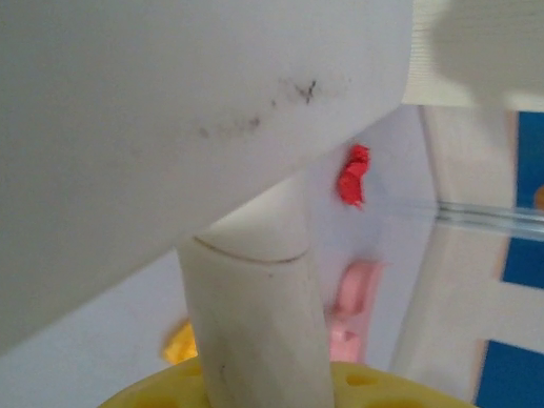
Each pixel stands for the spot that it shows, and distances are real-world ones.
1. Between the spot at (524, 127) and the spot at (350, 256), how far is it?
Best guess: 359 mm.
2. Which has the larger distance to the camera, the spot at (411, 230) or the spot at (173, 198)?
The farther one is the spot at (411, 230).
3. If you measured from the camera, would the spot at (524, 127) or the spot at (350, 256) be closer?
It's the spot at (350, 256).
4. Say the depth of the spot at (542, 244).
Looks like 742 mm.
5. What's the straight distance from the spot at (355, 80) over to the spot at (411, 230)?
It comes to 638 mm.
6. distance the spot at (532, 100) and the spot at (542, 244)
Close to 574 mm.
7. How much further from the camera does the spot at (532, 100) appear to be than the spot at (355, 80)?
My estimate is 210 mm.
